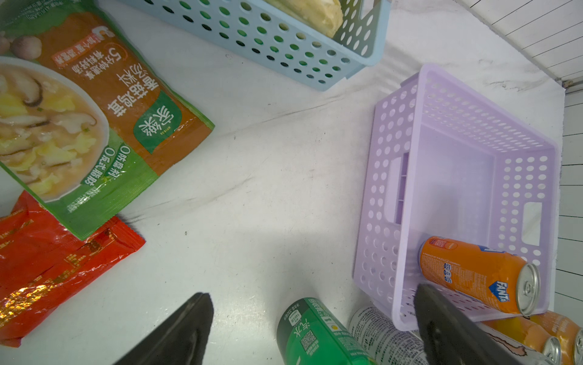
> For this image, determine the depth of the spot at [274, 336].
About 231 millimetres from the camera.
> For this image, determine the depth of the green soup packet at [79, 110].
About 150 millimetres from the camera.
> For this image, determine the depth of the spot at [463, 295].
About 271 millimetres from the camera.
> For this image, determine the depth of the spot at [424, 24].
About 322 millimetres from the camera.
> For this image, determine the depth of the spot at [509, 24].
About 407 millimetres from the camera.
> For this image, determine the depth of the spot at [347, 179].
About 268 millimetres from the camera.
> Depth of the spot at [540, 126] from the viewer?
491 millimetres from the camera.
